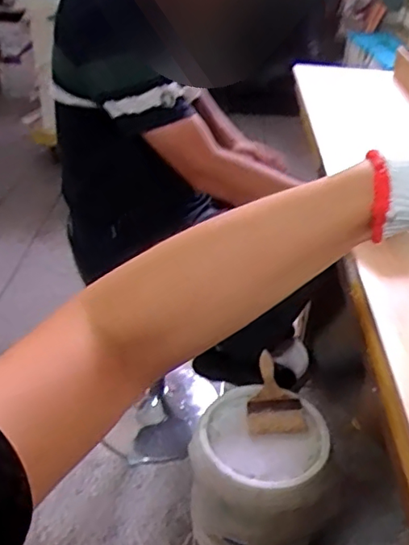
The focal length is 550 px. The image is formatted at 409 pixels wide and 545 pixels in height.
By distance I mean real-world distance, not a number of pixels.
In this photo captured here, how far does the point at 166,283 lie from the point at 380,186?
0.138m

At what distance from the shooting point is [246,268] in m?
0.330

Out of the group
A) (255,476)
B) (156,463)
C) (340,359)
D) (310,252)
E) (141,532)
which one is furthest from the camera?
(340,359)

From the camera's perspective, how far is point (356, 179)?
0.320m

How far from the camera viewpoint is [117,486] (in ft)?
4.724

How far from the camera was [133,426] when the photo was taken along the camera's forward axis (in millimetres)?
1574

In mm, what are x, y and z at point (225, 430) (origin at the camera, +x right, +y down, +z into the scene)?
(40, 299, 1040)

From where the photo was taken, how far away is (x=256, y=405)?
3.511 feet

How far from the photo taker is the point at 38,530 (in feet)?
4.294

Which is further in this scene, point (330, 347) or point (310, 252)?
point (330, 347)

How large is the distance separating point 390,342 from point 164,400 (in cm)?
104.9

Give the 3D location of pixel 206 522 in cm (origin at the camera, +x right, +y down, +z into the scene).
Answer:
(0.5, 47.3, 103.4)

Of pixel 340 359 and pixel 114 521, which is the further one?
pixel 340 359

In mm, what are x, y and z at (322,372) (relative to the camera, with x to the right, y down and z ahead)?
(383, 327, 1777)

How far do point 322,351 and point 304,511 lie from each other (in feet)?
2.649

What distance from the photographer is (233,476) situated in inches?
36.78

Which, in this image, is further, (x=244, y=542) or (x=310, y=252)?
(x=244, y=542)

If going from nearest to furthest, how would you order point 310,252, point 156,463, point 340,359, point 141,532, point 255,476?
point 310,252, point 255,476, point 141,532, point 156,463, point 340,359

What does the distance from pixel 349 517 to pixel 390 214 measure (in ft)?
4.268

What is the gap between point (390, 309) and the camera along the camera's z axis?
2.429 feet

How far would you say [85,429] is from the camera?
323 mm

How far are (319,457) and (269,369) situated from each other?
21.5 cm

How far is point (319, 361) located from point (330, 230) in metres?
1.478
